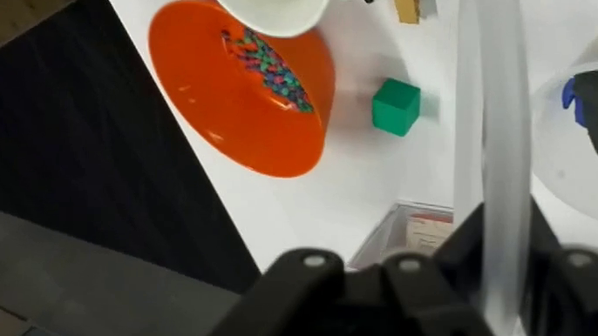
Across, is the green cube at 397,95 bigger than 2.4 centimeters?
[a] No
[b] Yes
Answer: [b]
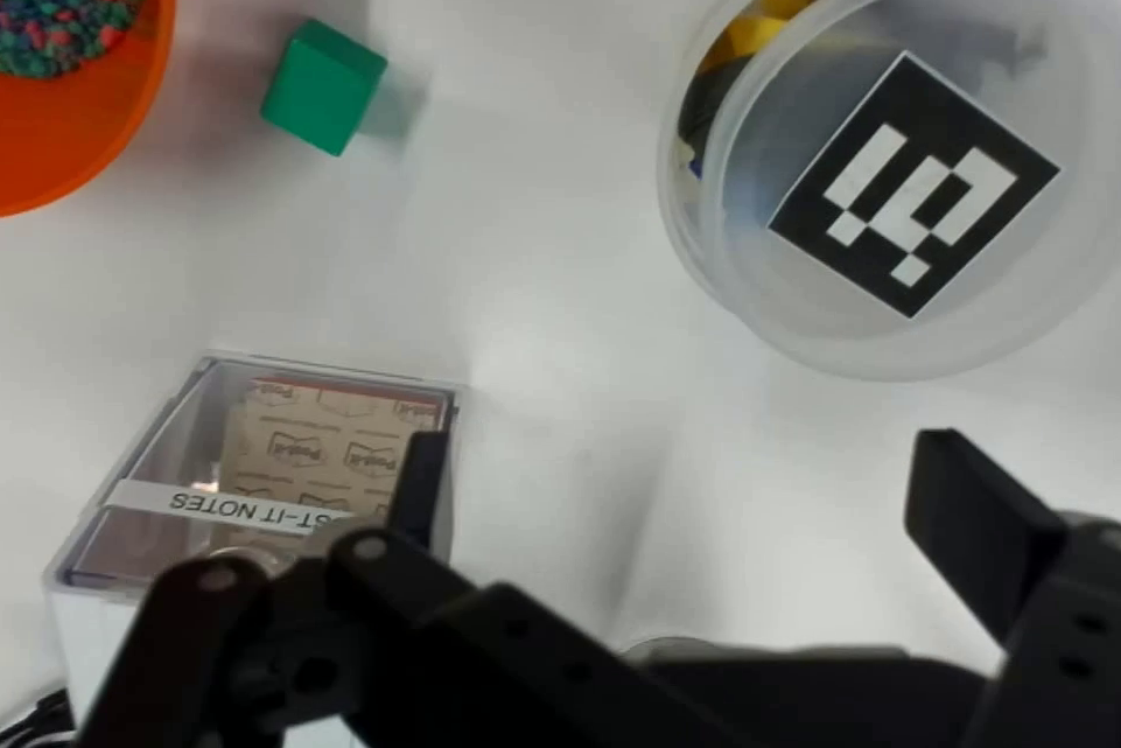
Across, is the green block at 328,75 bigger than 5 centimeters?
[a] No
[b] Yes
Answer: [a]
